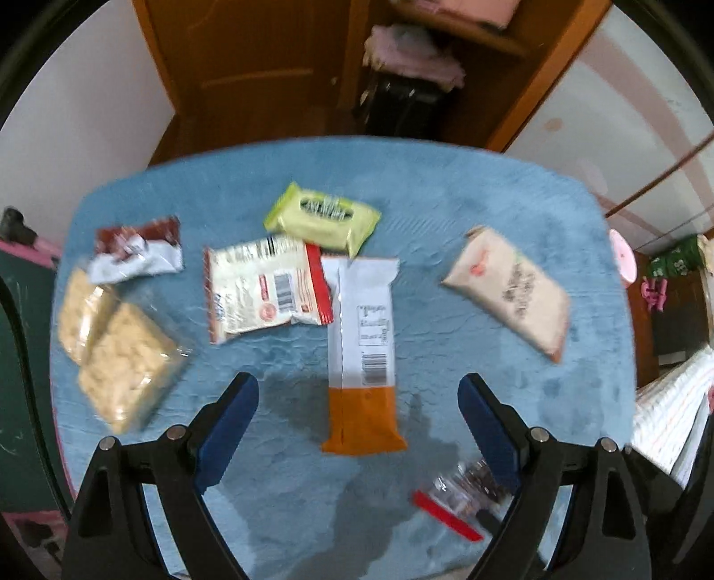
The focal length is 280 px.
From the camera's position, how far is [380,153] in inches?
8.55

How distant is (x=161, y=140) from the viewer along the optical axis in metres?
0.880

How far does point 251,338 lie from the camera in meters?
0.174

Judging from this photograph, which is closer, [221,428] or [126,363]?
[221,428]

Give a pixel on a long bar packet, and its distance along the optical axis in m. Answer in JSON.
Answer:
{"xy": [362, 353], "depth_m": 0.163}

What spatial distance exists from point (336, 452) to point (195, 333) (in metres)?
0.125

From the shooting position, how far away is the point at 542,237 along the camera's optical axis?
218 mm

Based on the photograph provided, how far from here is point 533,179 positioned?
0.772 feet

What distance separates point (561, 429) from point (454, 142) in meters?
0.863

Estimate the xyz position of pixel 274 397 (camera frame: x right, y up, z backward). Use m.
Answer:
(-0.053, -0.062, -0.167)

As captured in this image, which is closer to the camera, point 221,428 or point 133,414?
point 221,428

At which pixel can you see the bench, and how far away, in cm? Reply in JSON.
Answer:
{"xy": [491, 200], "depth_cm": 21.9}

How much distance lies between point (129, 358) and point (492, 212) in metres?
0.311

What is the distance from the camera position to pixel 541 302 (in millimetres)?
186

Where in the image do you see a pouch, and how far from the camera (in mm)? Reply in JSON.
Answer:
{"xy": [508, 290], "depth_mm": 185}

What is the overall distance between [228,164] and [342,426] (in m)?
0.227

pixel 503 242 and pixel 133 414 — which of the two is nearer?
pixel 133 414

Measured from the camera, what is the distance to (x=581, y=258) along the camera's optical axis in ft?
0.722

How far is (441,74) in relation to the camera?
0.582 m

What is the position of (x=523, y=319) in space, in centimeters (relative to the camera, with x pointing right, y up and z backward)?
(13.0, -1.3, -18.3)
